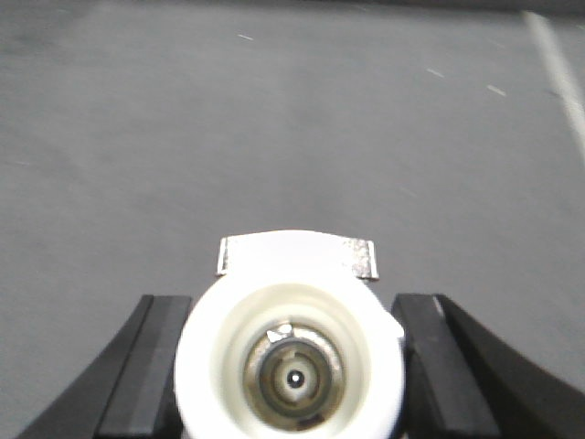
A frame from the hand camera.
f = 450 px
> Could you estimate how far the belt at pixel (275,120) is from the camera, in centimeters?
around 65.7 centimeters
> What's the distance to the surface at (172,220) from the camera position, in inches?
around 21.5 inches
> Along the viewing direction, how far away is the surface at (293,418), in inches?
around 3.6 inches
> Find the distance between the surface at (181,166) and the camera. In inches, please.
around 23.5 inches
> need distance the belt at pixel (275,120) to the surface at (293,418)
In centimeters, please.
around 59.0 centimeters
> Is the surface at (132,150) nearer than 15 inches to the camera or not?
no
